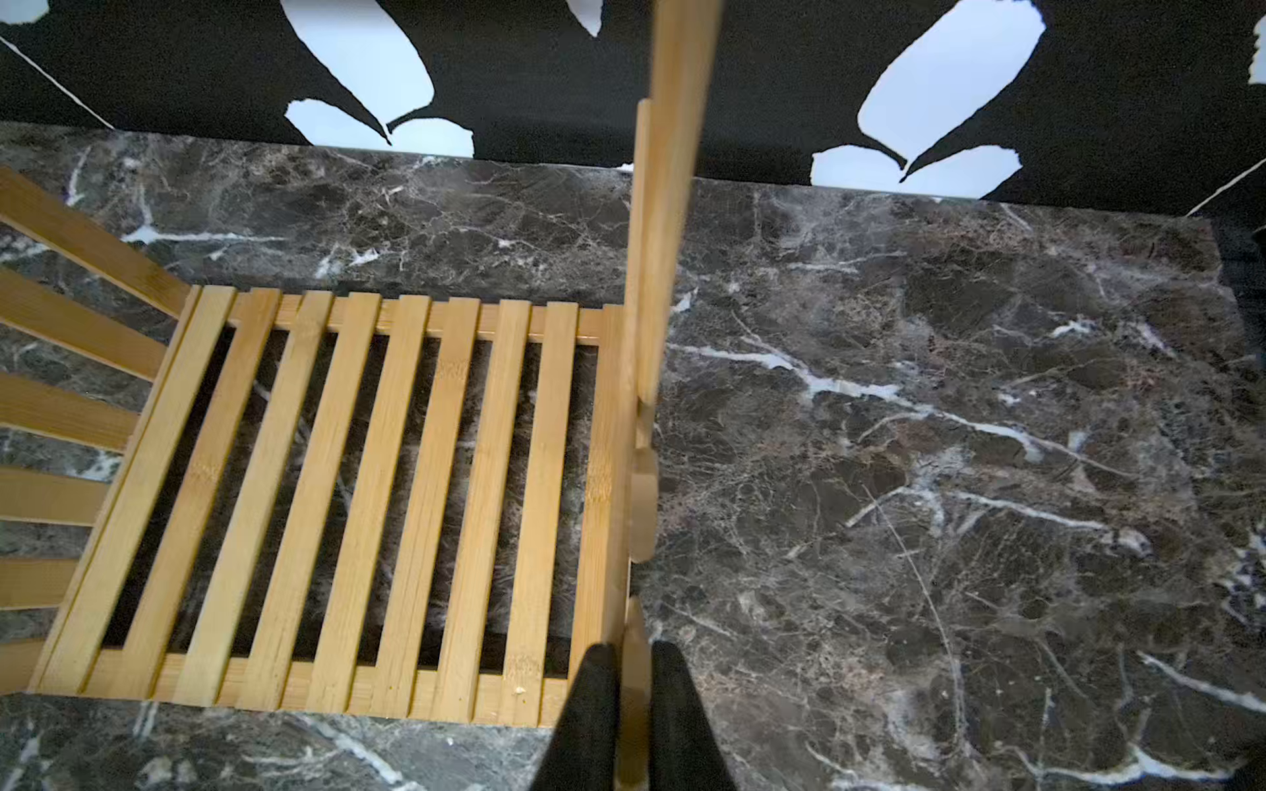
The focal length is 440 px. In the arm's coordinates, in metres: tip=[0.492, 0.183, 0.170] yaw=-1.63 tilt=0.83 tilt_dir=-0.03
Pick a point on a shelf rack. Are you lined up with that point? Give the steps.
Shelf rack: at (429, 480)
Where the gripper would land if lowered straight down: (629, 659)
Error right in the picture ≈ -0.114 m
Error up in the picture ≈ 0.062 m
Picture right, in the arm's axes = (cos(yaw), sin(yaw)) = (cos(-1.63), sin(-1.63)) = (-0.059, -0.998)
Picture up, in the arm's axes = (-sin(yaw), cos(yaw)) = (0.998, -0.059)
Move = error right × picture right + error up × picture up = -0.114 × (-0.059, -0.998) + 0.062 × (0.998, -0.059) = (0.069, 0.110) m
Goal = tip + move = (0.492, 0.183) + (0.069, 0.110) = (0.561, 0.293) m
Distance to move = √(0.069² + 0.110²) = 0.130 m
Lined up (within 0.02 m)? 0.130 ≥ 0.02, so no
